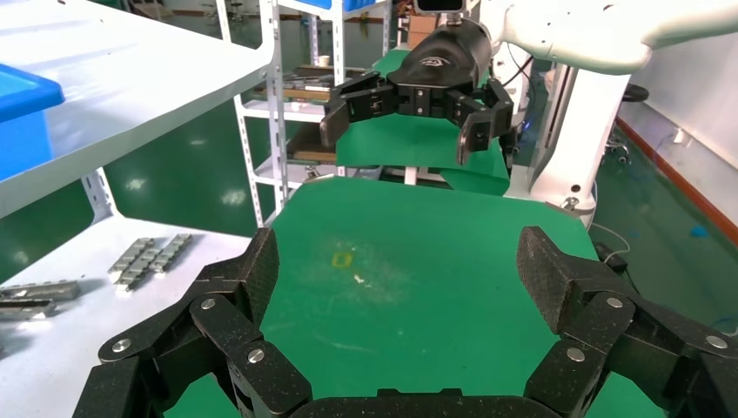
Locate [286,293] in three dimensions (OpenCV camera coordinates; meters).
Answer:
(-0.135, 0.129, 0.615)

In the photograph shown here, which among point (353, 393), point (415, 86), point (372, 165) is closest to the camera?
point (415, 86)

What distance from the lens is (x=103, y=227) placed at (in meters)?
0.865

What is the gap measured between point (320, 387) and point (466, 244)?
0.394 m

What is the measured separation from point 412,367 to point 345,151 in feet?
3.175

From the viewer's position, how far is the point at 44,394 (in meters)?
0.525

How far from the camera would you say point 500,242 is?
75.2 centimetres

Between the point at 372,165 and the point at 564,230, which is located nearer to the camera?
the point at 564,230

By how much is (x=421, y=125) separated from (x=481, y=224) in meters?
0.626

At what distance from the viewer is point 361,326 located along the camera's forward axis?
0.569 m

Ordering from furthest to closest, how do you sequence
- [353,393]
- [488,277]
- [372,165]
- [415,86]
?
[372,165] → [488,277] → [353,393] → [415,86]

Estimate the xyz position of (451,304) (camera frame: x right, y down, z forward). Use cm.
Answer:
(13.2, 14.7, 61.5)

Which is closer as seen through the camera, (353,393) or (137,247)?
(353,393)

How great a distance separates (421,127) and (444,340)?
0.917 m

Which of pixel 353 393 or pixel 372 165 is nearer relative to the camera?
pixel 353 393

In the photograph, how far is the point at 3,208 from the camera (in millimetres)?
293

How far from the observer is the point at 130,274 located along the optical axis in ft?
2.374

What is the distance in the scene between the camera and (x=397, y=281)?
650 mm

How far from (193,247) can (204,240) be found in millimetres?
33

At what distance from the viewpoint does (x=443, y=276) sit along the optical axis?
0.666 m

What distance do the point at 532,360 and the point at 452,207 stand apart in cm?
38.3

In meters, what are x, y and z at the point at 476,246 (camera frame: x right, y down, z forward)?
(0.208, 0.065, 0.739)

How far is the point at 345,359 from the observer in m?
0.523
